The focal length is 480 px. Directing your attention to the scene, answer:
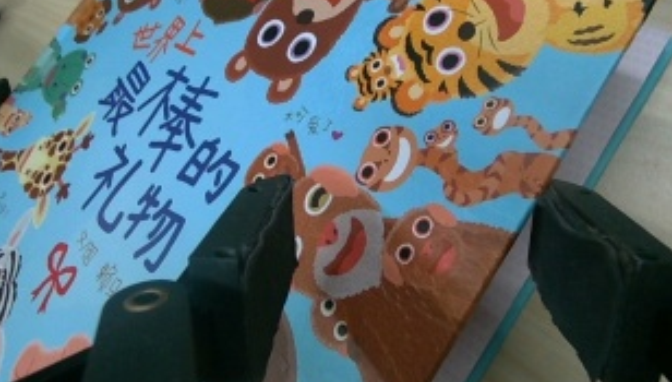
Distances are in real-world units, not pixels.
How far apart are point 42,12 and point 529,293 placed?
313 mm

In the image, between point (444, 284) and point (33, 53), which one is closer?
point (444, 284)

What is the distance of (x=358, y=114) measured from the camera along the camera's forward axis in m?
0.110

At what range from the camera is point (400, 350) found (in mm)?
85

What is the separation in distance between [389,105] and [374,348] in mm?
51

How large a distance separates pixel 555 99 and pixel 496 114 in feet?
0.036

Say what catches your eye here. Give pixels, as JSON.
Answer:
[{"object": "cover", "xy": [271, 81]}]

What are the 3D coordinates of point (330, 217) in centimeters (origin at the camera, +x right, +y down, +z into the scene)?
(-0.1, 0.6, 10.2)

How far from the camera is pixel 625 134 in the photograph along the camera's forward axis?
0.463 feet

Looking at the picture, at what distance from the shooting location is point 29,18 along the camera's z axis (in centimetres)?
29.8

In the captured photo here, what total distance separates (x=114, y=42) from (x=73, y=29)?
43mm

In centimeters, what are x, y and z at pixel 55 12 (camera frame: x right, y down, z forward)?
(-16.5, -10.6, 28.9)

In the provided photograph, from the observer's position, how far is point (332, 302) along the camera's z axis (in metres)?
0.095

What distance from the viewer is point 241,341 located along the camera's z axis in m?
0.069

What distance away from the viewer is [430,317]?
0.275ft

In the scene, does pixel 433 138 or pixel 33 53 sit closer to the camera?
pixel 433 138

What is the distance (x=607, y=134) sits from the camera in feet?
0.469

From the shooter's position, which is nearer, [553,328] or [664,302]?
[664,302]
